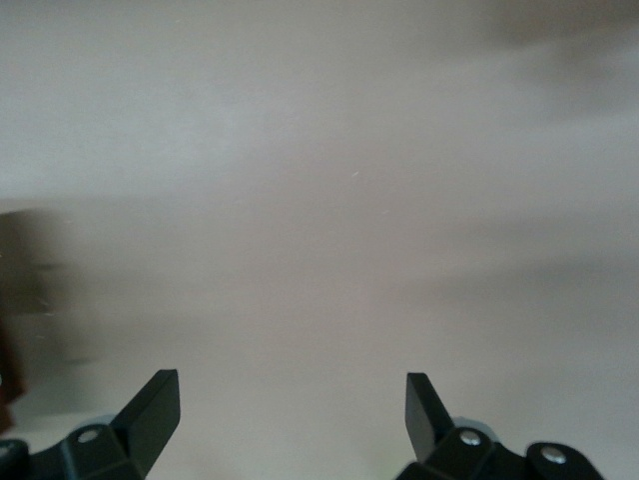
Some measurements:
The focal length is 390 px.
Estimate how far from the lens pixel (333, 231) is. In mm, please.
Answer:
560 mm
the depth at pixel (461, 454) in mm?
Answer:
98 mm
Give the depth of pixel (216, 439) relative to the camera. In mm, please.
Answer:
658 mm
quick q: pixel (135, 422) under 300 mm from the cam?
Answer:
yes
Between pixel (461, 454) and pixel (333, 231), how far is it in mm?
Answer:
468 mm
